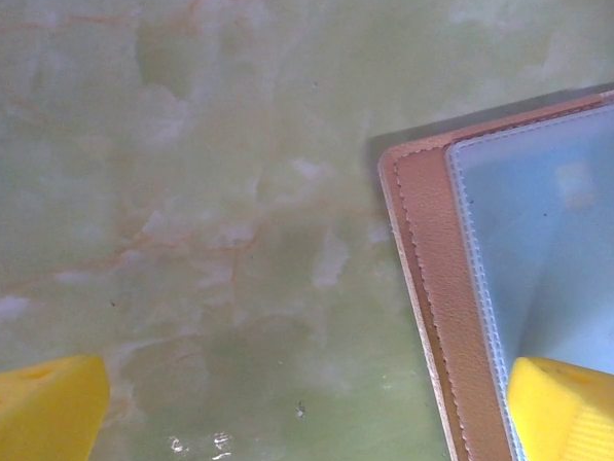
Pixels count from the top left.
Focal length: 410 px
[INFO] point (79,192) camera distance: 0.098 metres.
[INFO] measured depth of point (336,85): 0.102 metres.
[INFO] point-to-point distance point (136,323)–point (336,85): 0.078 metres.
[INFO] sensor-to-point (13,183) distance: 0.097 metres.
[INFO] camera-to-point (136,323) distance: 0.100 metres.
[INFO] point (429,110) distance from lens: 0.104 metres.
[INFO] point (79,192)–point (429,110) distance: 0.090 metres.
